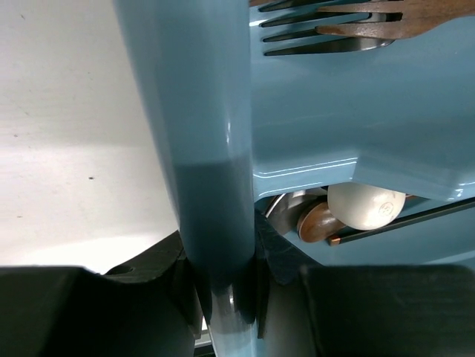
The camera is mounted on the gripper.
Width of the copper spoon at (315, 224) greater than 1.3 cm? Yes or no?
Yes
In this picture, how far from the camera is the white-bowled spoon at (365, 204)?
18 cm
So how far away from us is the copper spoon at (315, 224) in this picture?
19 cm
